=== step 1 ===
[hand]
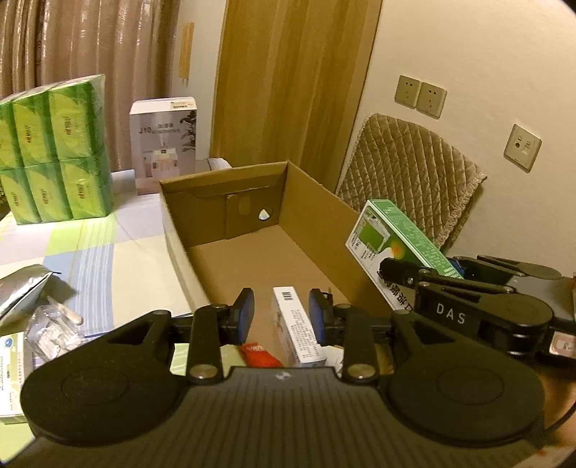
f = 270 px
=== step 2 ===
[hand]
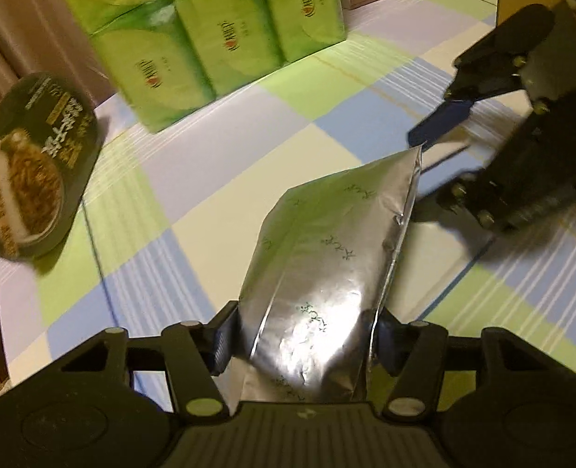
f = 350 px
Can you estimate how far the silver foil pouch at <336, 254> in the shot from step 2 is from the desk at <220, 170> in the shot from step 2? 16.9 cm.
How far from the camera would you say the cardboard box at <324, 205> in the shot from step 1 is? 38.4 cm.
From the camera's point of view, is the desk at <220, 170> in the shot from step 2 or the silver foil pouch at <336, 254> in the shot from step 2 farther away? The desk.
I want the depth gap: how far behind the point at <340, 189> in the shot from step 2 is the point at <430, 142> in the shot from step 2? 7.1 cm.
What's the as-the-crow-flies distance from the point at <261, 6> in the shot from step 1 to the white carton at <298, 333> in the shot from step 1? 69.9 cm.
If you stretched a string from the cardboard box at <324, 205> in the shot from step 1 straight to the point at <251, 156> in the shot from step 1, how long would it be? 44.4 cm.
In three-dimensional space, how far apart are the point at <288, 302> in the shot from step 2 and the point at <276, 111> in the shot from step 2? 21.9 cm.
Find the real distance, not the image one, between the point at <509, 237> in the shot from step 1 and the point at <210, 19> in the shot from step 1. 97.6 cm.
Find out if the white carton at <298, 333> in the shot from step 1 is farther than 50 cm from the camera No.
